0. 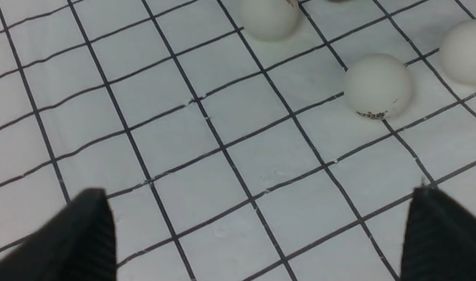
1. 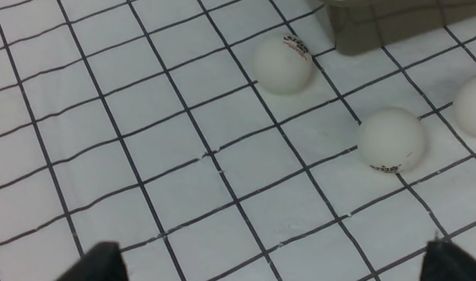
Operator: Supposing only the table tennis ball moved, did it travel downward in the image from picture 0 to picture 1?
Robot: Yes.
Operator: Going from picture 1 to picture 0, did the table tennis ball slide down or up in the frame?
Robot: Up.
